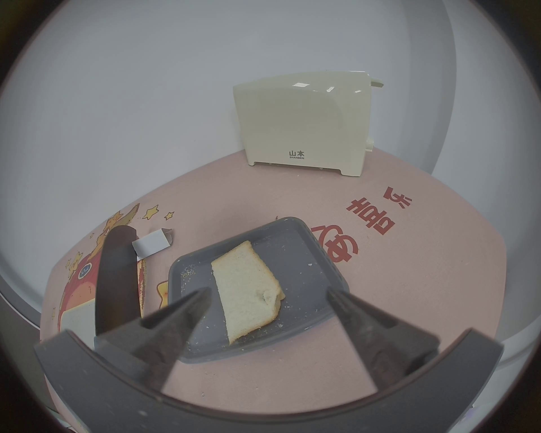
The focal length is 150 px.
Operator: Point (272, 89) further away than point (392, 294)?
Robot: yes
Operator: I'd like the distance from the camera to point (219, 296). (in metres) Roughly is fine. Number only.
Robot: 0.13
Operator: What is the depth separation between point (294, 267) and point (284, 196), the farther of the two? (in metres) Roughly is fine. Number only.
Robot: 0.08
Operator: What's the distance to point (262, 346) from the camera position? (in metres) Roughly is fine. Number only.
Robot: 0.09
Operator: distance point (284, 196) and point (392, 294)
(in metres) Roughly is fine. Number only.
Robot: 0.18
